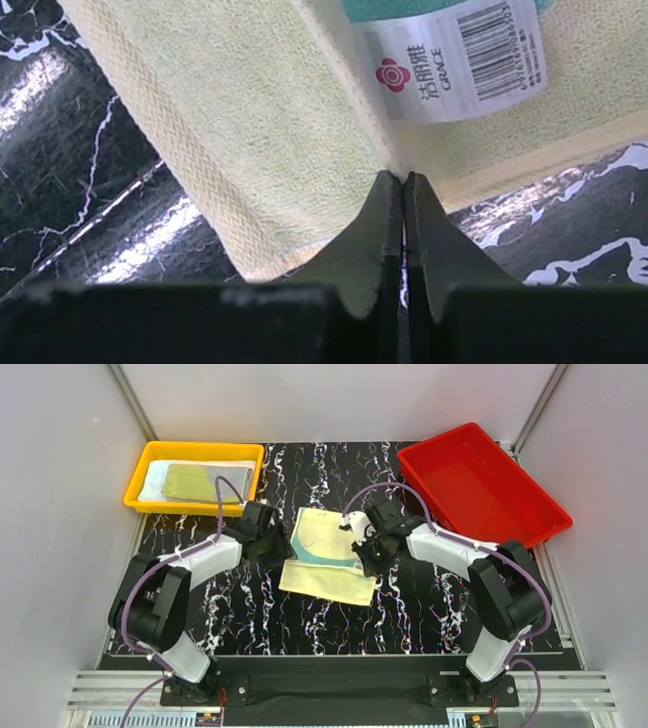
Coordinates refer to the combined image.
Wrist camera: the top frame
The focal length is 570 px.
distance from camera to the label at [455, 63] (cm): 15.0
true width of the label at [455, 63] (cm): 3.1
